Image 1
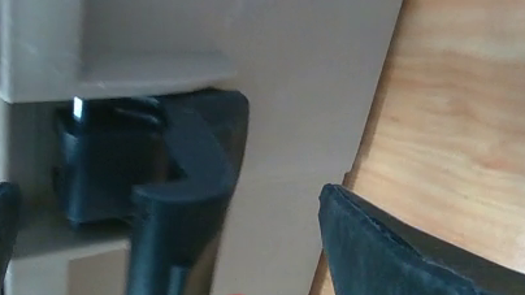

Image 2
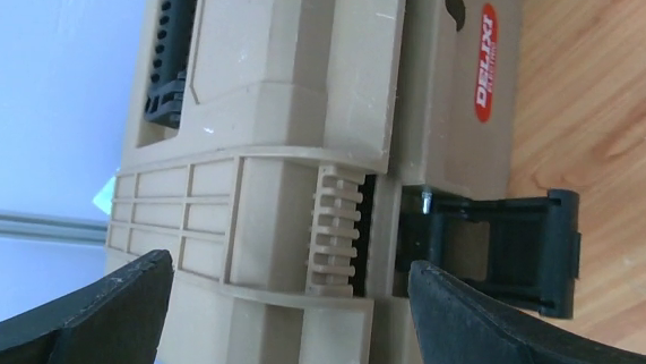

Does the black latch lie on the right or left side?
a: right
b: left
a
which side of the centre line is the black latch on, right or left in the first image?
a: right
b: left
b
